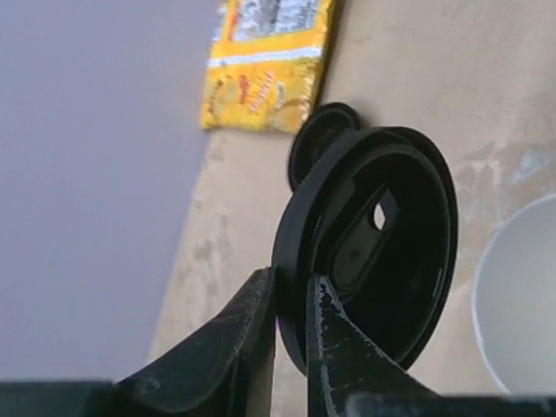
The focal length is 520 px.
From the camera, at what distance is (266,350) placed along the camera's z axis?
0.12 metres

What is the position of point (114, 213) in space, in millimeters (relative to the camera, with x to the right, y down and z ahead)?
(-201, 6, 660)

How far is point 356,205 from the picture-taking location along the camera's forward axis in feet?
0.56

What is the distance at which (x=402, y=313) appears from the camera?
0.628 feet

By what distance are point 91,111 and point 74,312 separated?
247 mm

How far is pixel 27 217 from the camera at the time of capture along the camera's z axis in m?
0.61

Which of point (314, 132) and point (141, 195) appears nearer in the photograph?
point (314, 132)

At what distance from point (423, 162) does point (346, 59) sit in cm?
32.2

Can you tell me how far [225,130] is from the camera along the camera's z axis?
2.150 ft

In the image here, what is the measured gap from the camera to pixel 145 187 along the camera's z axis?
670 mm

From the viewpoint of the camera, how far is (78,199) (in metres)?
0.64

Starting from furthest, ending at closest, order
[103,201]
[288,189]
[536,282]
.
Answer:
[103,201] → [288,189] → [536,282]

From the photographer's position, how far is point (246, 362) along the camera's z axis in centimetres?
8.8

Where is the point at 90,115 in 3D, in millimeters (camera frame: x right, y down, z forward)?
(-217, -108, 620)

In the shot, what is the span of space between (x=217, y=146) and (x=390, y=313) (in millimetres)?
507

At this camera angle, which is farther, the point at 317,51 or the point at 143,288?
the point at 143,288

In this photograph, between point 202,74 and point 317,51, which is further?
point 202,74

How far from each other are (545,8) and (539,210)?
175 mm

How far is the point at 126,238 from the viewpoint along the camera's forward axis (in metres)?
0.67

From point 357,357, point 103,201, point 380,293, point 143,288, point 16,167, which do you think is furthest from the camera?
point 143,288

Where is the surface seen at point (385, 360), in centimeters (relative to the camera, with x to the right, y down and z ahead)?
(1.8, 2.5, 8.6)

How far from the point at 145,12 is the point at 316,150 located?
30.4 cm

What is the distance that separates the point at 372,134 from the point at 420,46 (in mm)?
271
